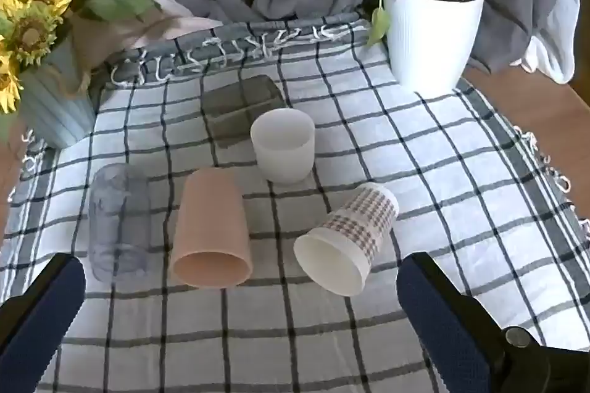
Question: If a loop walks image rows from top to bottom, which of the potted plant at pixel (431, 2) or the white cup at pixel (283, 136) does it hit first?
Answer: the potted plant

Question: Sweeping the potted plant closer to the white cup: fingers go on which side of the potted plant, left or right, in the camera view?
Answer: right

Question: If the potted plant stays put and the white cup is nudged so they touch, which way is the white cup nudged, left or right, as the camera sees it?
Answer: right

